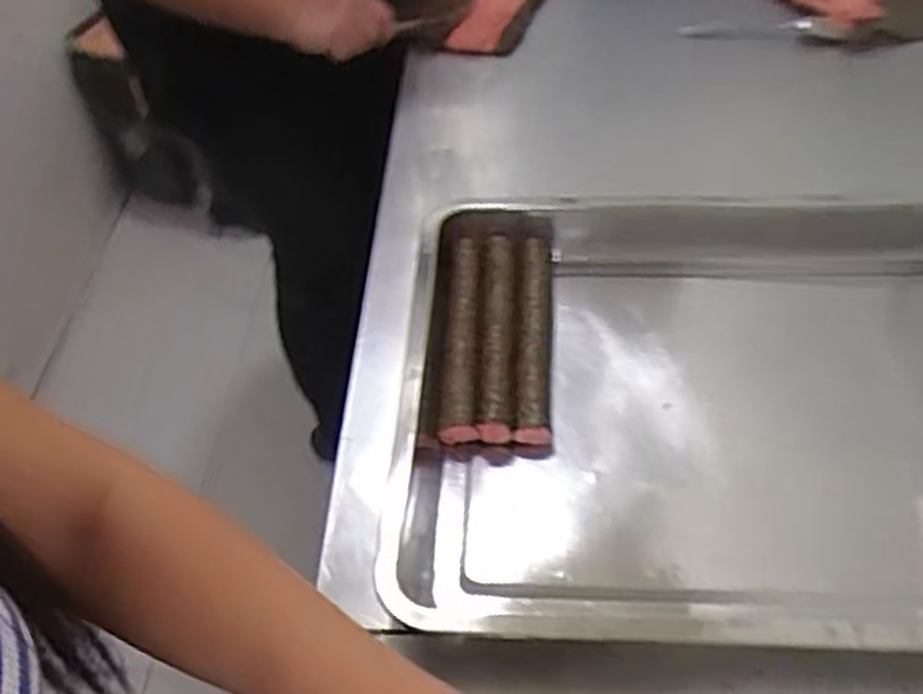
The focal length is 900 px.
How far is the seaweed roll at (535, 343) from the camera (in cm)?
70.6
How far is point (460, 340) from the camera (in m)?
0.697
